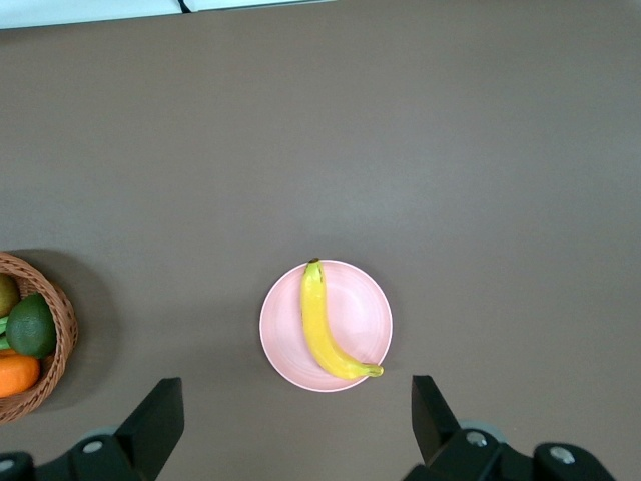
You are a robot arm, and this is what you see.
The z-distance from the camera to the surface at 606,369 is 0.603 m.
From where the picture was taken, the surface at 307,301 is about 0.570 m away.
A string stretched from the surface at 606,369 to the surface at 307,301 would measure 0.482 m.
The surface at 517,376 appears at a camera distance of 0.602 m.
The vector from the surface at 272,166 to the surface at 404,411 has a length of 0.431 m.
